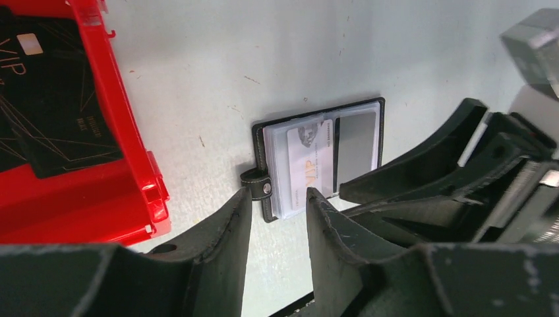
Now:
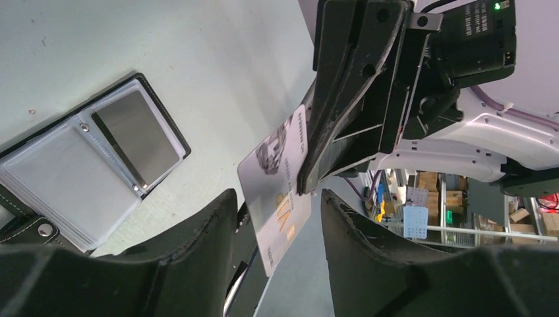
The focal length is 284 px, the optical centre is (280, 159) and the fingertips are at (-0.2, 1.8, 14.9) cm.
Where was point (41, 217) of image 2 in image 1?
[268, 177]
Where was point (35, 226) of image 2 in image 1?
[263, 182]
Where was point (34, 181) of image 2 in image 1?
[280, 149]
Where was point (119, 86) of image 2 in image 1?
[365, 103]
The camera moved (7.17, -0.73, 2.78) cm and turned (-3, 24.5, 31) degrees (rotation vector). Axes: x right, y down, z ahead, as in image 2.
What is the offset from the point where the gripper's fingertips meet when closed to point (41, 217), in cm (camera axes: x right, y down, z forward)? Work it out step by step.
Same point in image 1: (268, 177)
Lens distortion: small
Corrected for the turn = (268, 177) rotated by (3, -24.5, -31) degrees = (151, 203)
Disparity in x = 151 - 41 = 110 px
Pixels from centre = 151 - 280 = -129 px
Depth = (focal length * move right - pixels from centre * move ahead) / disparity = (284 * 7.17 - (-129) * 2.78) / 110 = (2036.28 - (-358.62)) / 110 = 2394.9 / 110 = 21.8 cm
Right of the camera ≈ -18.6 cm
Down from the camera ≈ 4.5 cm
From the fingertips = (right, down, depth) - fingertips = (-18.6, 4.5, 21.8) - (-0.2, 1.8, 14.9) = (-18.4, 2.7, 6.9) cm
Is that point where the fingertips would close? no
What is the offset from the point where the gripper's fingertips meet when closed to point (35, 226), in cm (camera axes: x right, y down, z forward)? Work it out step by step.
Same point in image 1: (263, 182)
Lens distortion: small
Corrected for the turn = (263, 182) rotated by (3, -24.5, -31) degrees = (149, 210)
Disparity in x = 149 - 35 = 114 px
Pixels from centre = 149 - 280 = -131 px
Depth = (focal length * move right - pixels from centre * move ahead) / disparity = (284 * 7.17 - (-131) * 2.78) / 114 = (2036.28 - (-364.18)) / 114 = 2400.46 / 114 = 21.1 cm
Right of the camera ≈ -18.5 cm
Down from the camera ≈ 5.0 cm
From the fingertips = (right, down, depth) - fingertips = (-18.5, 5.0, 21.1) - (-0.2, 1.8, 14.9) = (-18.3, 3.2, 6.2) cm
Is that point where the fingertips would close? no
